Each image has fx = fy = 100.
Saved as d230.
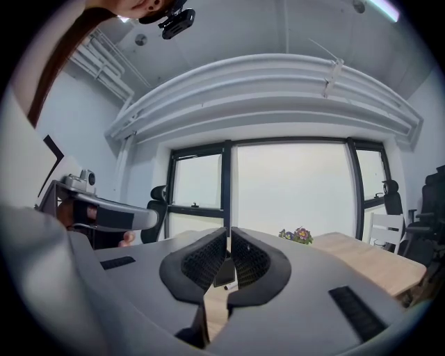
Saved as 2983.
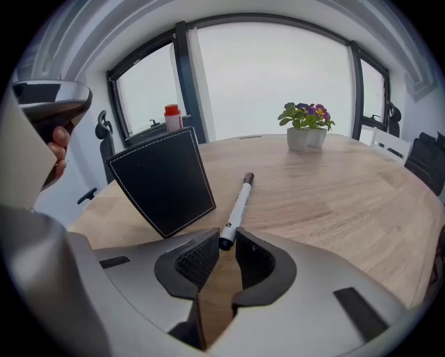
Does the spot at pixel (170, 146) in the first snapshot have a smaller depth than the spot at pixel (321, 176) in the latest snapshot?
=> no
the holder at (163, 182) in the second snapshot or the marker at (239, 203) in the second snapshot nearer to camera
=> the holder
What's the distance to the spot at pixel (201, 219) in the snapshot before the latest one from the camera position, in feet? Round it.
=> 4ft
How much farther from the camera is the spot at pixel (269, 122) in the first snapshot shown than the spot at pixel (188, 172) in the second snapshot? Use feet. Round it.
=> 3ft
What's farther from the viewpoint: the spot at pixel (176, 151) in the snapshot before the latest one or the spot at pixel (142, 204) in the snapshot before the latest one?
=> the spot at pixel (176, 151) in the snapshot before the latest one
